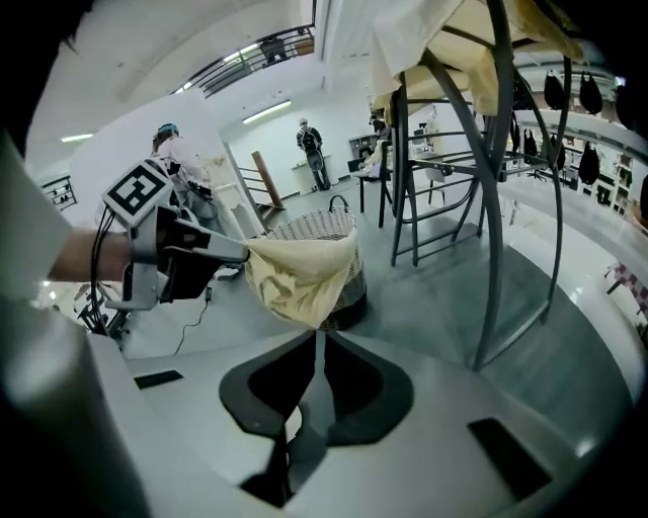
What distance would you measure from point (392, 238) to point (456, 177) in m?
0.61

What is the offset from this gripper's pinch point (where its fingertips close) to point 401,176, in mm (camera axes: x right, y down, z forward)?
(239, -296, 299)

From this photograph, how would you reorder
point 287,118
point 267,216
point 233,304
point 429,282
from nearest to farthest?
1. point 429,282
2. point 233,304
3. point 267,216
4. point 287,118

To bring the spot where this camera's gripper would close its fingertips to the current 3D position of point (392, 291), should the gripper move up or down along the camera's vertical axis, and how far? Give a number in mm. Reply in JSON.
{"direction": "down", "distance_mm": 112}

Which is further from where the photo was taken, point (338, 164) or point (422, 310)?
point (338, 164)

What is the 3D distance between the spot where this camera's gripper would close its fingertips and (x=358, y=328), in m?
0.55

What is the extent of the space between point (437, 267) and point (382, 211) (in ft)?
2.00

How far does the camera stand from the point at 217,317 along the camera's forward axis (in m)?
0.89

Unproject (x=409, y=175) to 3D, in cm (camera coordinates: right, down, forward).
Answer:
(25.3, -24.3, 39.4)

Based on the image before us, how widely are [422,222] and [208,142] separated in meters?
2.20

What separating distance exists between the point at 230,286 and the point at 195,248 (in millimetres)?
1234

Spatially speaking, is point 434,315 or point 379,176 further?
point 379,176

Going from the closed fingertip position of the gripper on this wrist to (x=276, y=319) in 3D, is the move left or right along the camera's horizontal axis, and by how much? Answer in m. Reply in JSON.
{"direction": "left", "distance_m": 0.244}

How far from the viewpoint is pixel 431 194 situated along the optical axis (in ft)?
4.64

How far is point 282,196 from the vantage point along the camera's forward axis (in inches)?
157.11

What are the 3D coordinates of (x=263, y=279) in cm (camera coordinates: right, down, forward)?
(-7.9, 3.0, 18.8)

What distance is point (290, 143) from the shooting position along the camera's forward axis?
3.27 meters

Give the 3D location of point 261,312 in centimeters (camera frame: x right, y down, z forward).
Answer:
(-36.6, 32.3, 81.9)

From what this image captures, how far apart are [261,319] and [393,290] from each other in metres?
0.70

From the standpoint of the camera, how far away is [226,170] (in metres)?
1.31

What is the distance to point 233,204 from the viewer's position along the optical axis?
131.7 centimetres

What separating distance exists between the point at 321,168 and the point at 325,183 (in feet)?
1.20

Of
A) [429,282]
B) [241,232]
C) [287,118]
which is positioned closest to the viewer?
[429,282]

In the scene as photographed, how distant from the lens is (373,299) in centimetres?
67.0

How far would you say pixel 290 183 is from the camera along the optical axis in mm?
3821

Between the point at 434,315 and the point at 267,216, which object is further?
the point at 267,216

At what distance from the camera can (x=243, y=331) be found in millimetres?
732
